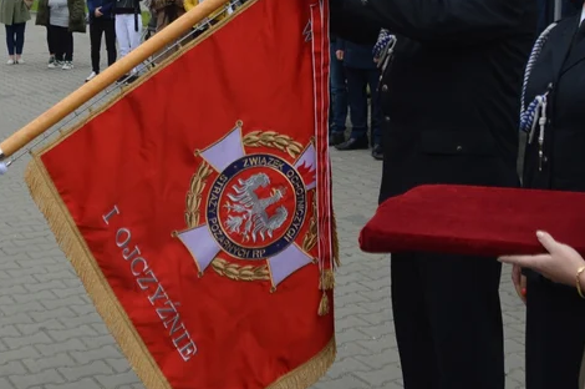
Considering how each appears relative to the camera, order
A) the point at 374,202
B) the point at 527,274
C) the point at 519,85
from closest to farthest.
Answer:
the point at 527,274
the point at 519,85
the point at 374,202

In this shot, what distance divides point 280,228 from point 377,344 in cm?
202

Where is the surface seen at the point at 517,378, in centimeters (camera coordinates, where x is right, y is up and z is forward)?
(102, -83, 511)

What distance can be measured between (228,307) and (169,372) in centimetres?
29

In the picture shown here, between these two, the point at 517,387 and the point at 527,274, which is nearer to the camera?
the point at 527,274

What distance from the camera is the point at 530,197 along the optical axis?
2.89m

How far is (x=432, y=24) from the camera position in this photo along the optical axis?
136 inches

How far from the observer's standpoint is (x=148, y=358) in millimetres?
3518

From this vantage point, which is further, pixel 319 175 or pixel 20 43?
pixel 20 43

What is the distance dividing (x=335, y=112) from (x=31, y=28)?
49.8 ft

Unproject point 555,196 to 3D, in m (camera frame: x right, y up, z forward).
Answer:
(0.68, 0.00, 2.90)

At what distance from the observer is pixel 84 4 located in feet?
54.4

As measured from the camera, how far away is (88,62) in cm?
1761

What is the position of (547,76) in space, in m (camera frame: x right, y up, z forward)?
(0.82, 0.39, 3.57)

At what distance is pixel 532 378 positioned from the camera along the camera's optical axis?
10.3ft

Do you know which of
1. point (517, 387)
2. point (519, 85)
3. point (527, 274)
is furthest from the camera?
point (517, 387)

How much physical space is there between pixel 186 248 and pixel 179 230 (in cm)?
7

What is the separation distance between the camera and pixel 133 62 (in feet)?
10.3

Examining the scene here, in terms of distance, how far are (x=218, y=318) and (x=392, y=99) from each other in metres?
1.01

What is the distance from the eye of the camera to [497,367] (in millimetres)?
3801

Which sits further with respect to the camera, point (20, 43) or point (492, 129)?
point (20, 43)

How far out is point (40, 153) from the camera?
10.8ft

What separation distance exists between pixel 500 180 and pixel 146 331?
53.0 inches
